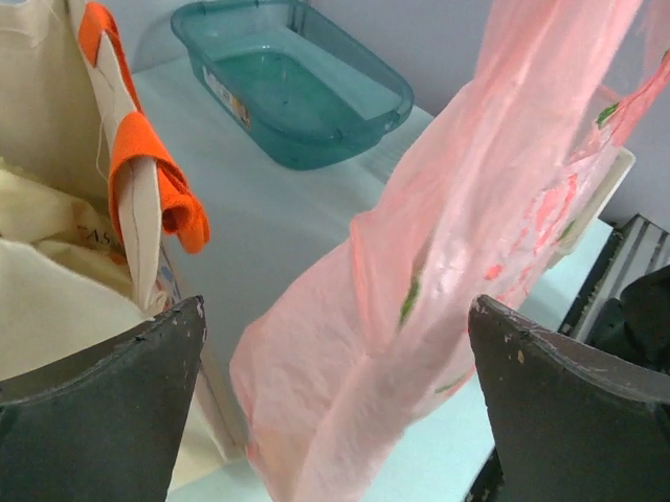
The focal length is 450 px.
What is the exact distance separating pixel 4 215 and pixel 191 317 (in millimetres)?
270

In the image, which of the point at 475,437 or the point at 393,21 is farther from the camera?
the point at 393,21

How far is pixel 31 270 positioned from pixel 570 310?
0.576 meters

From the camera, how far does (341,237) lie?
0.566m

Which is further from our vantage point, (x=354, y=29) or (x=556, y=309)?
(x=354, y=29)

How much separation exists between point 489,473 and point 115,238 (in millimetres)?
400

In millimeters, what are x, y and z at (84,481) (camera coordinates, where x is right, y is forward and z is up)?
(-45, 81, -41)

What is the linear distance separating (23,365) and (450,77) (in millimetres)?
770

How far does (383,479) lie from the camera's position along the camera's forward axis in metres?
0.403

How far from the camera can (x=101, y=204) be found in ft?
1.461

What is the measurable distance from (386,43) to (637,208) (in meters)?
0.517

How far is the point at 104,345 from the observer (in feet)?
0.338

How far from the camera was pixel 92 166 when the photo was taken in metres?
0.431

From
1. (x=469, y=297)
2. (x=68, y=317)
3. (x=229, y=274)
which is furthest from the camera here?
(x=229, y=274)

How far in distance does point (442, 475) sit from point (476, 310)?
0.335 meters

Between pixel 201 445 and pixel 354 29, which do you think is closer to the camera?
pixel 201 445

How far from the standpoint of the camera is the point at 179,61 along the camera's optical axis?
2.438ft

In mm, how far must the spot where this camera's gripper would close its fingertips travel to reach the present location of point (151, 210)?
125

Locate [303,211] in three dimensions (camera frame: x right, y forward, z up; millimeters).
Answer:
(-41, 580, 50)

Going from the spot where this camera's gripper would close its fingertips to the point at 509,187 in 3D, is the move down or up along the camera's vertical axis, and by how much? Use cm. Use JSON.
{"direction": "up", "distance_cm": 3.6}

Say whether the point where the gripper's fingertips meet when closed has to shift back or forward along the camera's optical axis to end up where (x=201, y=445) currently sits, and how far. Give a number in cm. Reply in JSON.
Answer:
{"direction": "forward", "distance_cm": 20.4}

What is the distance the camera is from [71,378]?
0.083 m

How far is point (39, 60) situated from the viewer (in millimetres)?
343

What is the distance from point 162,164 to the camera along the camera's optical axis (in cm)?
24.3

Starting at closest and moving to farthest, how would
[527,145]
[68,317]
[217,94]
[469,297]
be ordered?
1. [527,145]
2. [469,297]
3. [68,317]
4. [217,94]

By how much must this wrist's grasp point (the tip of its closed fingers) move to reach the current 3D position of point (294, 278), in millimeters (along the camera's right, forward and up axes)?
(-46, 366, -12)

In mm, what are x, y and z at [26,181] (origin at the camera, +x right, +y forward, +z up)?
(-233, 341, 53)
